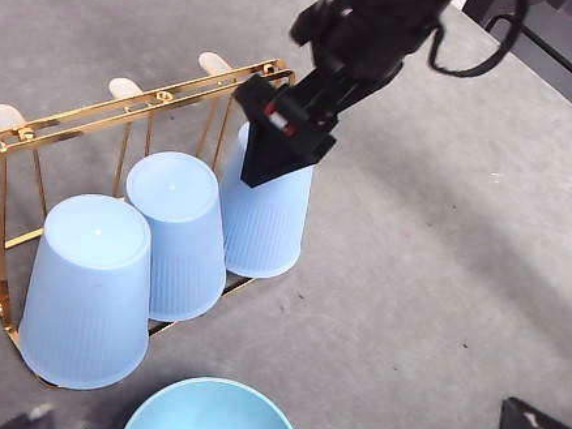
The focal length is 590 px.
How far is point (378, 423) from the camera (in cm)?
49.6
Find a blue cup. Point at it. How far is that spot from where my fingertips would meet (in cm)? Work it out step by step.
Where the fingertips would meet: at (283, 419), depth ~ 12.3 cm
Blue cup: at (84, 318), depth ~ 34.6 cm
Forward = object depth - fingertip depth = 34.6 - 12.3 = 22.3 cm
Right of the fingertips ~ -11.4 cm
Down from the fingertips ~ -0.5 cm
Distance = sqrt(forward**2 + right**2 + down**2) = sqrt(22.3**2 + (-11.4)**2 + (-0.5)**2) = 25.0 cm
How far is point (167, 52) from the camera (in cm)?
69.2
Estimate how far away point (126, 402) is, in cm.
44.1
